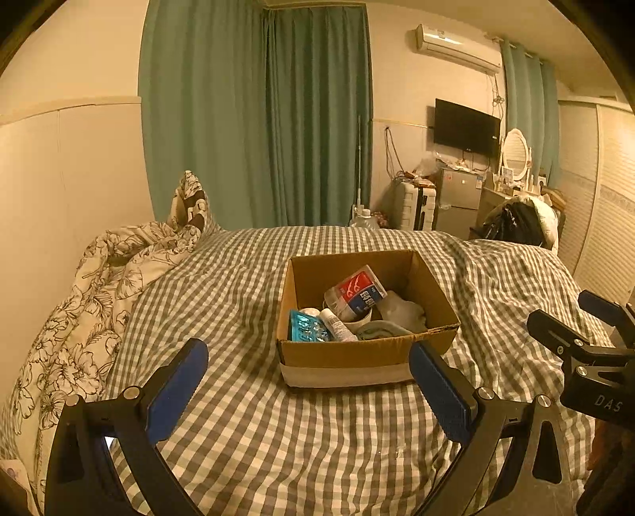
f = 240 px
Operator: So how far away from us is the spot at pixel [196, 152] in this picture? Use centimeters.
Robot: Relative to the camera, the spot at pixel [196, 152] sits at a depth of 95.8 cm.
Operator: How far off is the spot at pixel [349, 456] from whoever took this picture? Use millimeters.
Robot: From the lens, the spot at pixel [349, 456] is about 212 mm away.
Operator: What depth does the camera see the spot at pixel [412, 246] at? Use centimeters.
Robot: From the viewpoint of this photo, the spot at pixel [412, 246] is 57.6 cm away.
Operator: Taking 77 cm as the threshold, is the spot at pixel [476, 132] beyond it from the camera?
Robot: yep
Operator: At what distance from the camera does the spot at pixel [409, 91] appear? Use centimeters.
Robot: From the viewpoint of this photo, the spot at pixel [409, 91] is 159.2 cm away.
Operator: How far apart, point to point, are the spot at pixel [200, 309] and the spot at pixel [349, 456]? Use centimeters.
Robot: In the real scene, the spot at pixel [200, 309] and the spot at pixel [349, 456] are separated by 32.3 cm, point to point.
